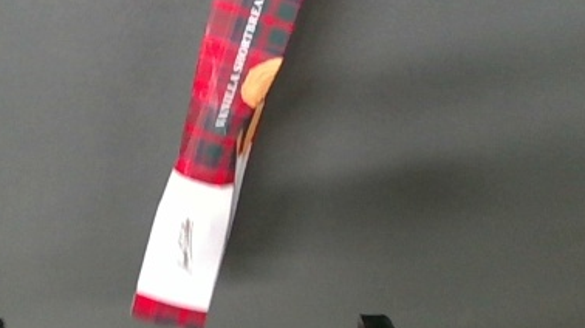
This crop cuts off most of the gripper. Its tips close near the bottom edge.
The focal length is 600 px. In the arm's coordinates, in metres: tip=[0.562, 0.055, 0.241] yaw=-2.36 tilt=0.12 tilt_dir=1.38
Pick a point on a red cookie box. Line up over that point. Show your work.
Red cookie box: at (229, 121)
Spot straight below the gripper: (223, 167)
Offset right in the image ≈ 0.003 m
Offset up in the image ≈ 0.025 m
Image right, in the arm's axes = (cos(yaw), sin(yaw)) = (cos(-2.36), sin(-2.36)) = (-0.710, -0.704)
Image up, in the arm's axes = (-sin(yaw), cos(yaw)) = (0.704, -0.710)
Move = offset right × image right + offset up × image up = 0.003 × (-0.710, -0.704) + 0.025 × (0.704, -0.710) = (0.015, -0.020) m
Target = tip + move = (0.562, 0.055) + (0.015, -0.020) = (0.577, 0.035) m
Length of the move = √(0.015² + (-0.020)²) = 0.025 m
Lined up before moving (within 0.02 m)? 0.025 ≥ 0.02, so no
